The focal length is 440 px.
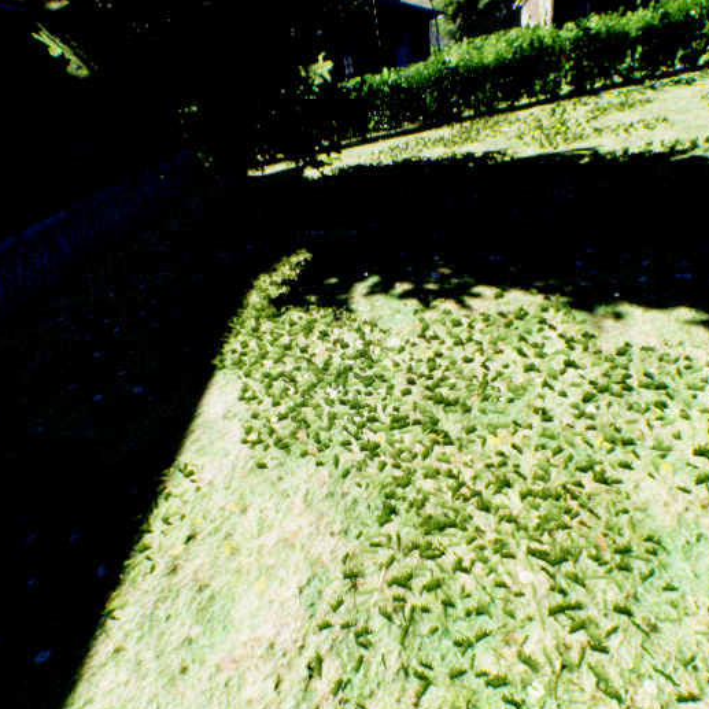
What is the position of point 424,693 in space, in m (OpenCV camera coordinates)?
(0.33, 1.60, 1.96)

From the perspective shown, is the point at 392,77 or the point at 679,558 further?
the point at 392,77

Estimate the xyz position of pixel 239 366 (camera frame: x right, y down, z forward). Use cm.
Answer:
(-126, 15, 482)

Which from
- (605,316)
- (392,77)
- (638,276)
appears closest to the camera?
(605,316)

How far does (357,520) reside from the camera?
2.87 metres

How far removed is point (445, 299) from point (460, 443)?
98.2 inches

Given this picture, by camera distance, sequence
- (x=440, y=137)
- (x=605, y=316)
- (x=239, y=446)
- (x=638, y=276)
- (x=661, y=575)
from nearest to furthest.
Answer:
(x=661, y=575) → (x=239, y=446) → (x=605, y=316) → (x=638, y=276) → (x=440, y=137)

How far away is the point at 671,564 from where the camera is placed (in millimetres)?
2246

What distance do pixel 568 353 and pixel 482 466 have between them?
152 centimetres

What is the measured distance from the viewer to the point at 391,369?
428 cm

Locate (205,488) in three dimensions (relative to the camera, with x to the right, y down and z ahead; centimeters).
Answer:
(-118, 107, 340)

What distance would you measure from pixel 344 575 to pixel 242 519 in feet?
3.08

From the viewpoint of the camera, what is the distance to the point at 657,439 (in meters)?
2.92

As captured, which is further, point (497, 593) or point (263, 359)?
point (263, 359)

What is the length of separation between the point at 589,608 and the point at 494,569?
1.57 feet

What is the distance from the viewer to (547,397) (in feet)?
11.6

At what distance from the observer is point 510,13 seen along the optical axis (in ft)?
242

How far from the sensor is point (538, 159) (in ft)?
33.3

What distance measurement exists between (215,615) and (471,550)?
155 cm

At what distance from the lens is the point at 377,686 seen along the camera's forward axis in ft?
6.64

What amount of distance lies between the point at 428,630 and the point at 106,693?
1.76m

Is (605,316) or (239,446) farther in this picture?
(605,316)

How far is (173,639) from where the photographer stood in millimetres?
2416
